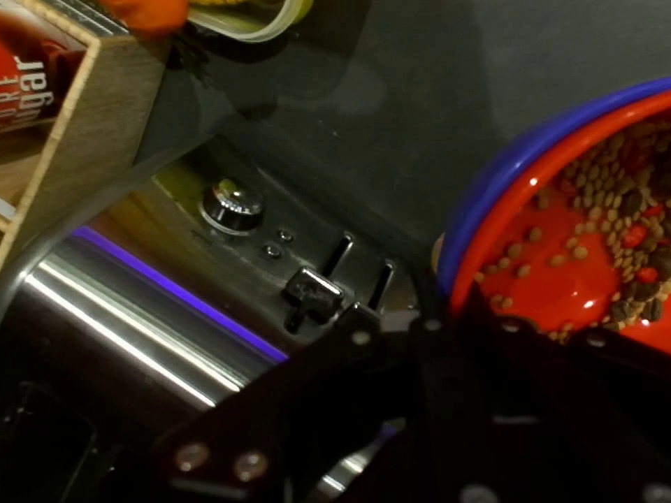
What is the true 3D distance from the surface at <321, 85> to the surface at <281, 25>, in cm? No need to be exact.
8 cm.
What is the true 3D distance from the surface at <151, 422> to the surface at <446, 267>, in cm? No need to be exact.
17 cm.
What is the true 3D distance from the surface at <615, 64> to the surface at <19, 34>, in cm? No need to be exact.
35 cm.
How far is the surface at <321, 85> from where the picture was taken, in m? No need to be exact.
0.36 m.
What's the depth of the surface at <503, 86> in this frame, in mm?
330 mm.
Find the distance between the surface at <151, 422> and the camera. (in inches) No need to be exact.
9 in.
